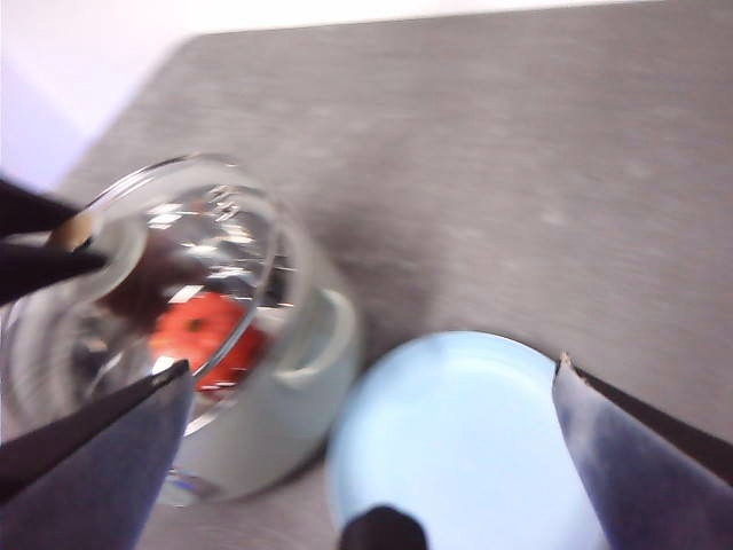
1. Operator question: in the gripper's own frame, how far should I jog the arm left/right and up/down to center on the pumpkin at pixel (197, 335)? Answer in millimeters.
Move 140 millimeters left and 121 millimeters down.
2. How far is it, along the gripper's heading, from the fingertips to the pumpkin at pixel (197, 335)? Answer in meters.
Something like 0.248 meters.
